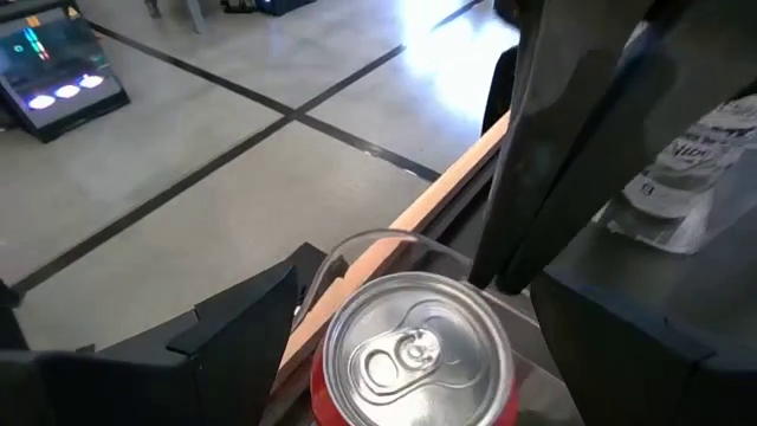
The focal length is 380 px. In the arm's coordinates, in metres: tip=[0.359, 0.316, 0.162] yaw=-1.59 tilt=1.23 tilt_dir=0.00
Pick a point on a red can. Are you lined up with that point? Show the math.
Red can: at (414, 356)
Spot straight below the gripper: (417, 314)
Error right in the picture ≈ -0.002 m
Error up in the picture ≈ -0.014 m
Picture right, in the arm's axes = (cos(yaw), sin(yaw)) = (cos(-1.59), sin(-1.59)) = (-0.019, -1.000)
Picture up, in the arm's axes = (-sin(yaw), cos(yaw)) = (1.000, -0.019)
Move = error right * picture right + error up * picture up = -0.002 * (-0.019, -1.000) + (-0.014) * (1.000, -0.019) = (-0.014, 0.002) m
Target = tip + move = (0.359, 0.316) + (-0.014, 0.002) = (0.345, 0.318) m
Distance to move = sqrt((-0.014)^2 + 0.002^2) = 0.014 m
Lined up (within 0.02 m)? 0.014 < 0.02, so yes
